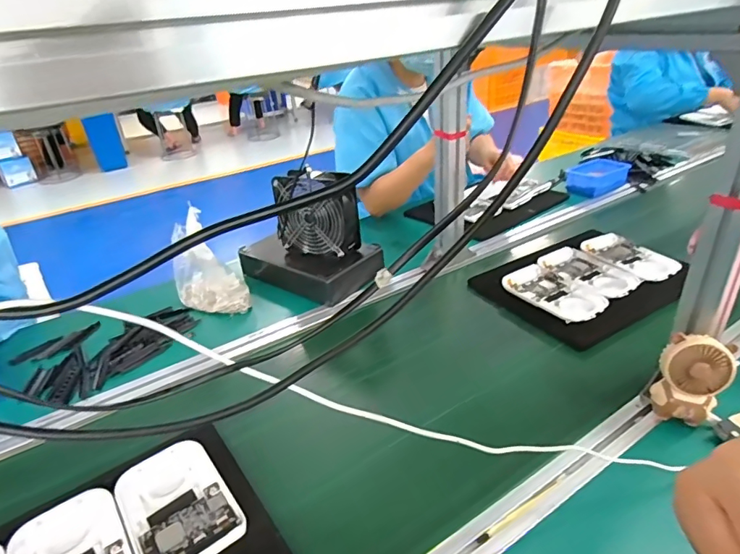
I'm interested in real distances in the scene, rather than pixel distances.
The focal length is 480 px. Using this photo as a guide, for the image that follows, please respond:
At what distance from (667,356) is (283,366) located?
0.448 m

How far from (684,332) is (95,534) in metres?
0.667

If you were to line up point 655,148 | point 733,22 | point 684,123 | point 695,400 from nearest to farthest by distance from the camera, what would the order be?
point 733,22 → point 695,400 → point 655,148 → point 684,123

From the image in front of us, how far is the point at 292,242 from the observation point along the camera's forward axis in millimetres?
893

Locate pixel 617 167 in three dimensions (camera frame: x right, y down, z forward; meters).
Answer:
(0.621, -0.275, 1.190)

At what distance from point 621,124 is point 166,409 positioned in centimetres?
188.8

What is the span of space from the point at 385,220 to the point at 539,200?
1.264 ft

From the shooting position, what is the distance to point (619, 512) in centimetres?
53.7

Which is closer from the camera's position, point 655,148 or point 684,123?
point 655,148

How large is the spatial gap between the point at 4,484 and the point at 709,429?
864mm

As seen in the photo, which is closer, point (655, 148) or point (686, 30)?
point (686, 30)

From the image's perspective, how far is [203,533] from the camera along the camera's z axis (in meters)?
0.468

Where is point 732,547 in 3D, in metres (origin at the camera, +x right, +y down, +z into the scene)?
(0.130, 0.097, 0.171)

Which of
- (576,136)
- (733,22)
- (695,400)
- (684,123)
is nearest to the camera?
(733,22)

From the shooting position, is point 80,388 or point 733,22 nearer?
point 733,22

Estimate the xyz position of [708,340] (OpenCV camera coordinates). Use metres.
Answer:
(0.364, 0.068, 0.512)

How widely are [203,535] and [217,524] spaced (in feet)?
0.049

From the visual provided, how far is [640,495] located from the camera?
0.528 metres

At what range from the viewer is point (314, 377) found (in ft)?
2.251

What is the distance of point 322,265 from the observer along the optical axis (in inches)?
34.84

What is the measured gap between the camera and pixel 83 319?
830mm

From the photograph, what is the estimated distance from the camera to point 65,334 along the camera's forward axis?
2.656 ft

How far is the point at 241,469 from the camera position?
54.1 cm
